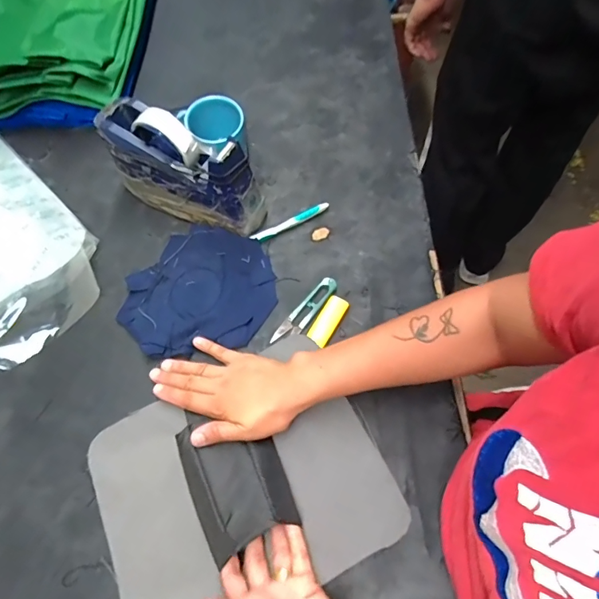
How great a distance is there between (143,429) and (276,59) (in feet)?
2.08

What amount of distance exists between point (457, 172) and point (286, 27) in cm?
60.3

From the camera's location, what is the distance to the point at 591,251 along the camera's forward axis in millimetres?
264

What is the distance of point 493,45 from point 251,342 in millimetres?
699

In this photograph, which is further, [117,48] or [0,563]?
[117,48]

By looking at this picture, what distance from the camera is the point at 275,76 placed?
715 millimetres

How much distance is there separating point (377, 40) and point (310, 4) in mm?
150

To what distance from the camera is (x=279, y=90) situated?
2.299 ft

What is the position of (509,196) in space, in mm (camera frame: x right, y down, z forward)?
(589, -290, 1192)

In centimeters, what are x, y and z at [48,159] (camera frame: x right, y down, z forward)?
(-38.3, -21.4, 64.9)

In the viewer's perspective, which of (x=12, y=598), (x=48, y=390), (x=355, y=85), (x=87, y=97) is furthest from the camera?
(x=355, y=85)

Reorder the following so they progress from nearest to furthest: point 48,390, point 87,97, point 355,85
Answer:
point 48,390
point 87,97
point 355,85

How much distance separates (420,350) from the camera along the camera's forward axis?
378 mm

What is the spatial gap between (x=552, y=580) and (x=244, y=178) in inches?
17.66

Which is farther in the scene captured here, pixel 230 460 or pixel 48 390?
pixel 48 390

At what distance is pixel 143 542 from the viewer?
38.9 centimetres

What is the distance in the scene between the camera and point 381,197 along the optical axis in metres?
0.57

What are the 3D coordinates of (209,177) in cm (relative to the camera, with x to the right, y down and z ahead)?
(-10.1, -13.8, 48.0)

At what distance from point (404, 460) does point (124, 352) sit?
1.064 feet

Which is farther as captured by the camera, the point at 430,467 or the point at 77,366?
the point at 77,366

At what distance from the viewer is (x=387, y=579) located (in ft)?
1.22

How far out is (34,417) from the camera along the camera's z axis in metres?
0.46

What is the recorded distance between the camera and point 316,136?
63.8cm
